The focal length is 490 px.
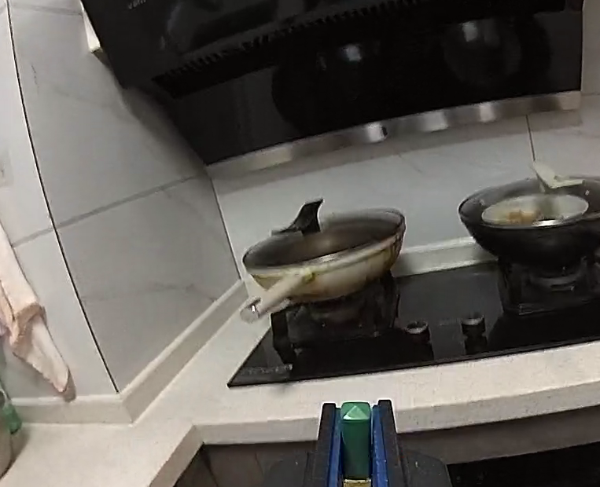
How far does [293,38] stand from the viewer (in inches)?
34.61

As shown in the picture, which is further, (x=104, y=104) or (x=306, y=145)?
(x=306, y=145)

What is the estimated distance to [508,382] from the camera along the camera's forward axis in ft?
1.98

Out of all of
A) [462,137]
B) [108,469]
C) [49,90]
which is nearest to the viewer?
[108,469]

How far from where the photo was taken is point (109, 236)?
0.85m

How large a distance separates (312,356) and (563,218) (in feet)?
1.63

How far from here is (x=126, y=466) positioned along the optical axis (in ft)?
2.13

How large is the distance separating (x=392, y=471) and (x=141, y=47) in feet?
3.07

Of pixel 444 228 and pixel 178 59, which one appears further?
pixel 444 228

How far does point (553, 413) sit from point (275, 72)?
0.82m

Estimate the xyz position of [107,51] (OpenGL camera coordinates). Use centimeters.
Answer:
(-38.6, 38.5, -86.1)

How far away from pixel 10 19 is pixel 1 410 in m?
0.67

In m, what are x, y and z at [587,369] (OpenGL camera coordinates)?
(0.390, -0.166, -0.565)

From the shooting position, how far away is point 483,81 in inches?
36.48

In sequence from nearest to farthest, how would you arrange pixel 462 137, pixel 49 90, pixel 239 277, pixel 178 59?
pixel 49 90, pixel 178 59, pixel 462 137, pixel 239 277

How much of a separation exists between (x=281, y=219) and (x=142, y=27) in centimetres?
60.3

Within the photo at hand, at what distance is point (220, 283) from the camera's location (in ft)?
3.97

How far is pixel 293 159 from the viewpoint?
3.924 feet

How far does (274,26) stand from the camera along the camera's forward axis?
2.637 ft

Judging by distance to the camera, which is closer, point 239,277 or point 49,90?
point 49,90

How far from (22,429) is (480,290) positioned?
1.00 meters

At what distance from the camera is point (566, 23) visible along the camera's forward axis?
2.569 feet

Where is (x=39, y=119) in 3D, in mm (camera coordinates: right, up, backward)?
(-438, 215, -716)
